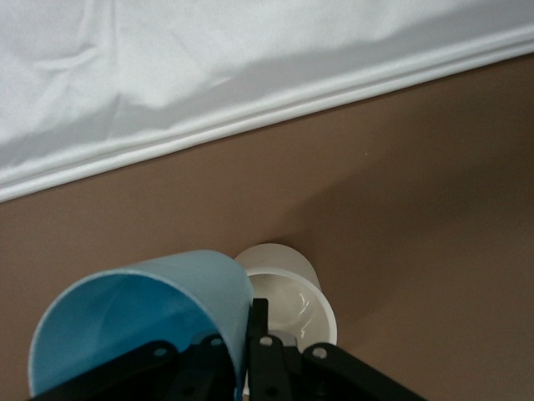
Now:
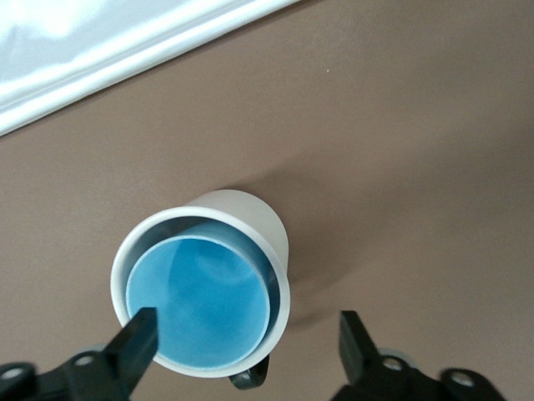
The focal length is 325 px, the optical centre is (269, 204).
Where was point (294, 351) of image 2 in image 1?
hidden
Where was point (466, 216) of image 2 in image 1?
[458, 270]
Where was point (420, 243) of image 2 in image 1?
[423, 288]
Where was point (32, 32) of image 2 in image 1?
[136, 101]
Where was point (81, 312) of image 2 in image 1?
hidden
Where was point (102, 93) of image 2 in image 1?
[183, 151]
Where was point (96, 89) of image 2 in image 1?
[180, 148]
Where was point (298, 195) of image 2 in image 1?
[332, 244]
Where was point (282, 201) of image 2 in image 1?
[320, 248]
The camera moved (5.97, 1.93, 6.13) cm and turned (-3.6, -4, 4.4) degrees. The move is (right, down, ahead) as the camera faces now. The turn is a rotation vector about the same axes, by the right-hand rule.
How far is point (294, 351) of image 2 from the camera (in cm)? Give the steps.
Match in image 1: hidden, so can't triangulate
Depth by eye ~ 25.6 cm
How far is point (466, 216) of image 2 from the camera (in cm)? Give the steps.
Match in image 1: (458, 270)
Lens distortion: small
With the camera's turn undone = (458, 270) rotated by (3.6, 4, -4.4) degrees = (492, 235)
Parallax in x = 492 - 466 = 26 px
Pixels from centre = 492 - 269 = 223 px
Depth = (focal length * move right - pixels from centre * move ahead) / parallax = (325 * 5.97 - 223 * 6.13) / 26 = (1940.25 - 1366.99) / 26 = 573.26 / 26 = 22.0 cm
